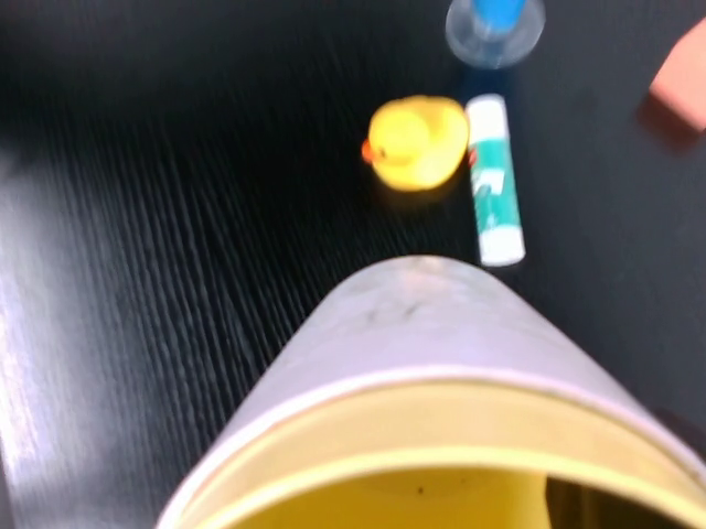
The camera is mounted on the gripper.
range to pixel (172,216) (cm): 34
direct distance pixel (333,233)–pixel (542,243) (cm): 10
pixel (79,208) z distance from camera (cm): 35
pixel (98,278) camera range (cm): 34
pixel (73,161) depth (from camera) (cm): 35
